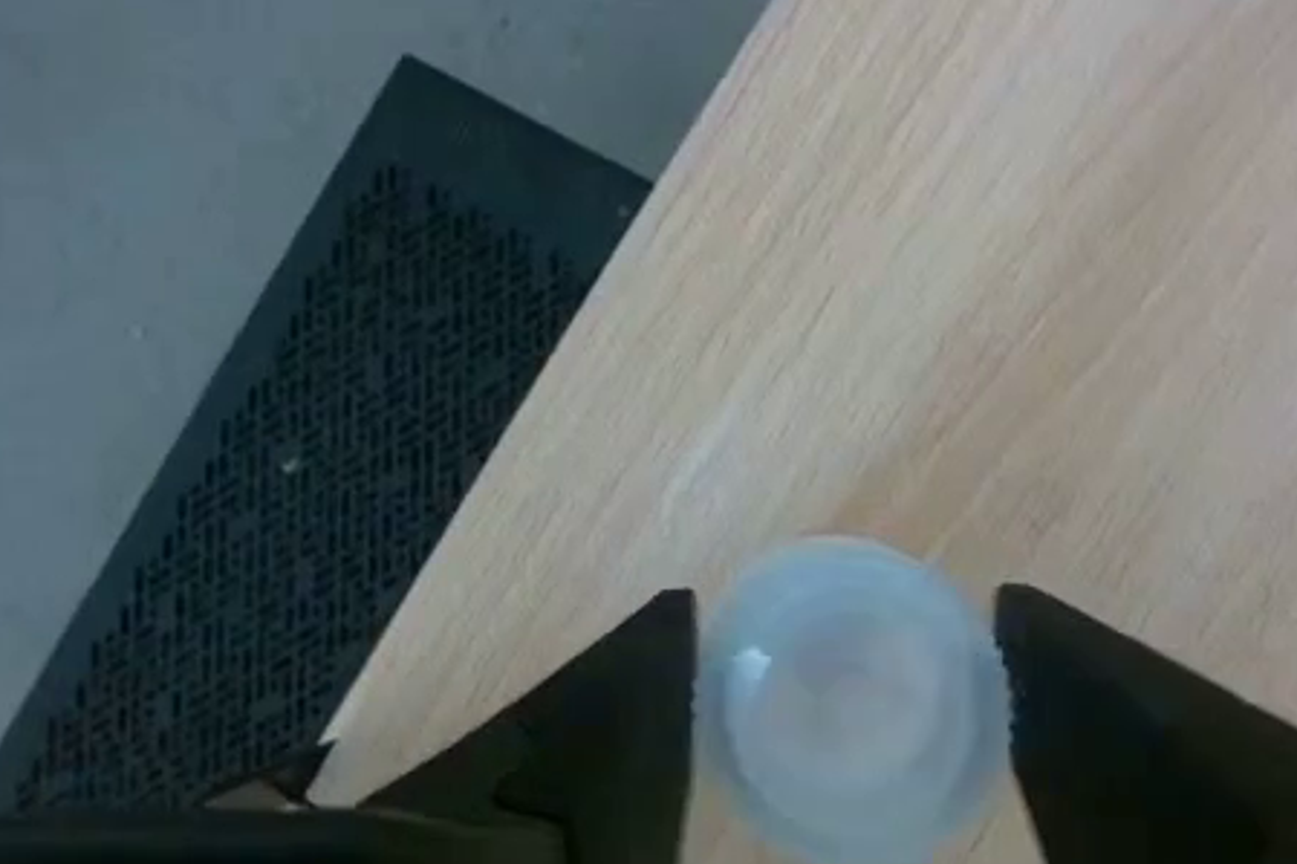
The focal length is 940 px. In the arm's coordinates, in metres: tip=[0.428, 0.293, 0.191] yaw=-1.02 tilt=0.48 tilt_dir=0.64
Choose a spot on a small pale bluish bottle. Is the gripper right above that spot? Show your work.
Small pale bluish bottle: pixel (839, 706)
Going straight down, the gripper lands at: (843, 632)
Offset right in the picture ≈ -0.001 m
Offset up in the picture ≈ -0.005 m
Picture right, in the arm's axes = (cos(yaw), sin(yaw)) = (cos(-1.02), sin(-1.02)) = (0.523, -0.852)
Picture up, in the arm's axes = (-sin(yaw), cos(yaw)) = (0.852, 0.523)
Move = offset right × picture right + offset up × picture up = -0.001 × (0.523, -0.852) + (-0.005) × (0.852, 0.523) = (-0.005, -0.002) m
Goal = tip + move = (0.428, 0.293) + (-0.005, -0.002) = (0.423, 0.291) m
Length of the move = √((-0.005)² + (-0.002)²) = 0.005 m
Lined up (within 0.02 m)? 0.005 < 0.02, so yes
